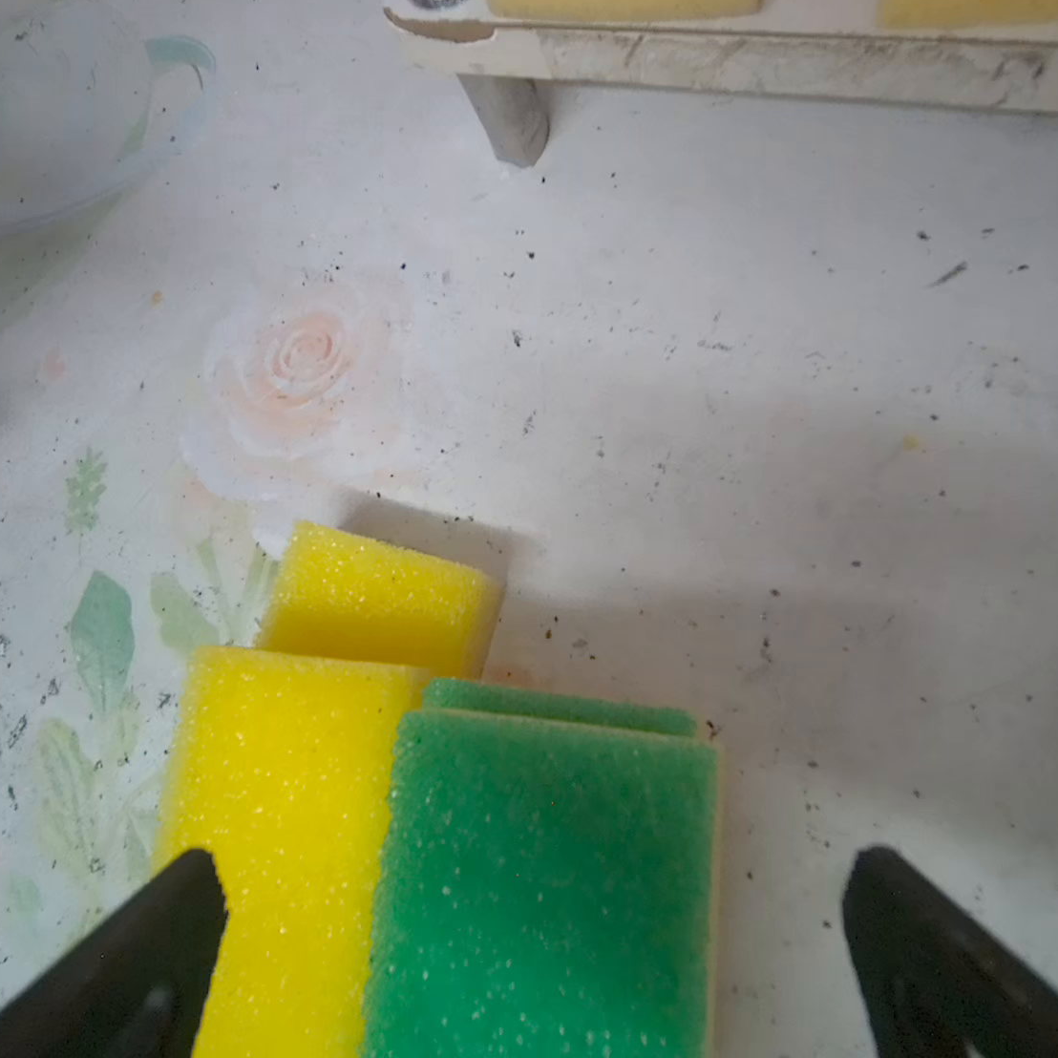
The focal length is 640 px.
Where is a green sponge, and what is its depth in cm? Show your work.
Pixel: (548, 860)
Endpoints: (380, 882), (712, 894)
Size in pixels = sqrt((712 - 380)**2 + (894 - 882)**2) = 332 px
Physical size ~ 6.9 cm
Distance from the camera = focal length * physical size / size in pixels = 640 * 6.9 / 332 = 13.3 cm
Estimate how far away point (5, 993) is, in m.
0.229
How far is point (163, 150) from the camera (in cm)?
30.1
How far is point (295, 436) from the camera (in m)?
0.245
